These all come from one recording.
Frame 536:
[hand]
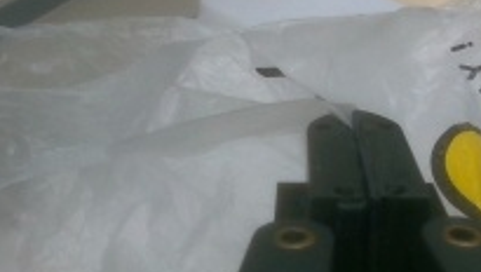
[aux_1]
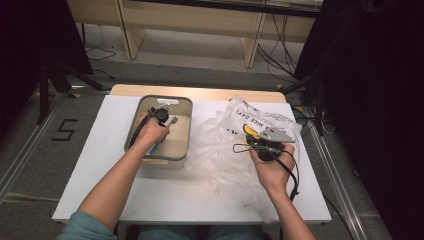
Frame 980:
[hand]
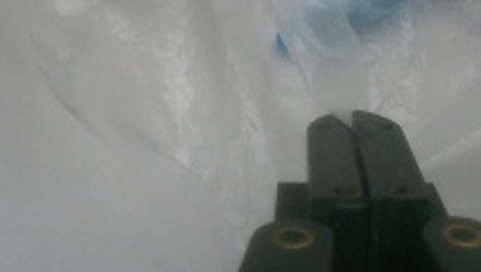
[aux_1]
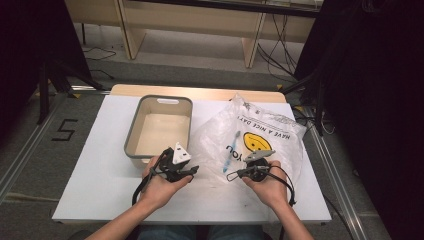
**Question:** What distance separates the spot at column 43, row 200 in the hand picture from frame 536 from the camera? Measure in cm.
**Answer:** The depth is 27.0 cm.

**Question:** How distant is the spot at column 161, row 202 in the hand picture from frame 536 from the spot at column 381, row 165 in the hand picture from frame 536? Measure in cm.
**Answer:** Straight line: 18.8 cm.

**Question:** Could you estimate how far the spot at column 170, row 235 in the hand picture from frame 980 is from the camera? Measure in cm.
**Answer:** Close to 14.2 cm.

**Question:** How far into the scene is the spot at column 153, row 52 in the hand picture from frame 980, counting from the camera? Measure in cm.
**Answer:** Around 16.3 cm.

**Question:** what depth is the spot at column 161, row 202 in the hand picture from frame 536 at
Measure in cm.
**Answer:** I'd estimate 26.2 cm.

